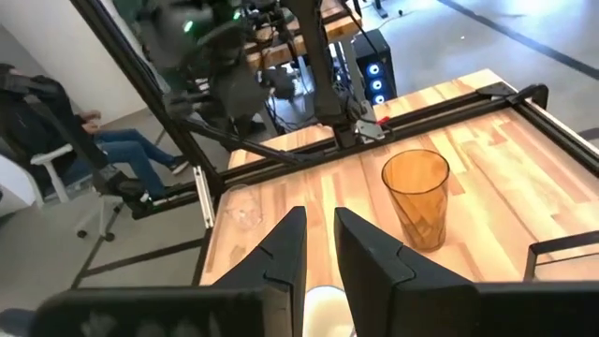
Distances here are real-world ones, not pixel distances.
line length the point at (272, 139) to the point at (270, 197):
0.24 m
the point at (275, 131) or the point at (485, 51) farther away:
The point at (485, 51)
the point at (111, 121) camera distance:
4.12 m
the point at (272, 139) vs the point at (270, 197) farther:
The point at (272, 139)
estimated depth of the point at (483, 126):
0.66 m
depth at the point at (72, 260):
2.30 m
